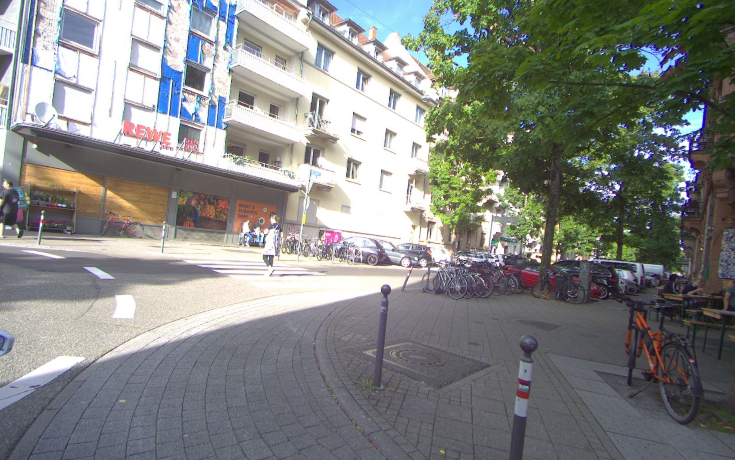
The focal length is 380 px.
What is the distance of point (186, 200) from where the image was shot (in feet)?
62.0

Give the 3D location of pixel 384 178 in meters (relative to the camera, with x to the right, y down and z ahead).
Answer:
(1.23, -4.91, 31.23)

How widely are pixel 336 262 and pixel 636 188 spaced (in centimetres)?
2427

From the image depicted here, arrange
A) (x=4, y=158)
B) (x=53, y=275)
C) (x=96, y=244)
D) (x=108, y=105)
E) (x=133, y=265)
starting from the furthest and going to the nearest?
(x=108, y=105) > (x=4, y=158) > (x=96, y=244) > (x=133, y=265) > (x=53, y=275)

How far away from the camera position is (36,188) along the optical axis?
1458cm

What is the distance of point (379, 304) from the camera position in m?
8.39

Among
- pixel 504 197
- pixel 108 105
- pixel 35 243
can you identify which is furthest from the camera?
pixel 504 197

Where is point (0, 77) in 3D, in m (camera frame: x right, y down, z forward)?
(-13.84, -5.88, 14.20)

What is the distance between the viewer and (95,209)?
634 inches

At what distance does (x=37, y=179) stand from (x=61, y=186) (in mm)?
741

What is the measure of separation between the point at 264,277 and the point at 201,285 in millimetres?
2437

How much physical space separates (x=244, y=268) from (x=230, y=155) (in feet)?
31.8

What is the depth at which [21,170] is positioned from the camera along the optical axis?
14159mm

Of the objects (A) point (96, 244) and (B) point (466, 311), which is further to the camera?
(A) point (96, 244)

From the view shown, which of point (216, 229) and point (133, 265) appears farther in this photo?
point (216, 229)

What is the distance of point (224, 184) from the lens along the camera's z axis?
67.0 ft

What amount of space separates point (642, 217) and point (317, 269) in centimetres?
2763

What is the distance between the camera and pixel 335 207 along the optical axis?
27.0 metres

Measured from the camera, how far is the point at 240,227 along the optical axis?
21166 millimetres

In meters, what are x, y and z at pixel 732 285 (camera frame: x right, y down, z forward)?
(9.82, 1.18, 10.21)

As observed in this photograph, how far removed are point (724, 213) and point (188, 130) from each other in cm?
2150

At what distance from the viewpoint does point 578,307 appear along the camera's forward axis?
11.9m

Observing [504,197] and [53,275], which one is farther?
[504,197]
